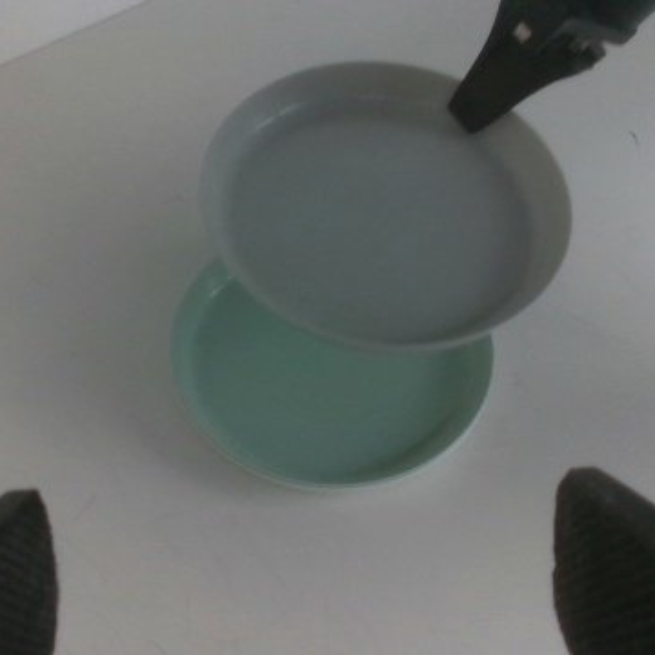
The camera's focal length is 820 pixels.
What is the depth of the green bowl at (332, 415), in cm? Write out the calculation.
Real span ≈ 16.8 cm
Edges: (172, 351), (465, 432)
Span in pixels = √((465 − 172)² + (432 − 351)²) = 304 px
Distance = focal length × real span ÷ span in pixels = 820 × 16.8 ÷ 304 = 45.3 cm
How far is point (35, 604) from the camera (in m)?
0.110
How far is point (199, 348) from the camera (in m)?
0.484
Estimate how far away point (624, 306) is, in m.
0.525
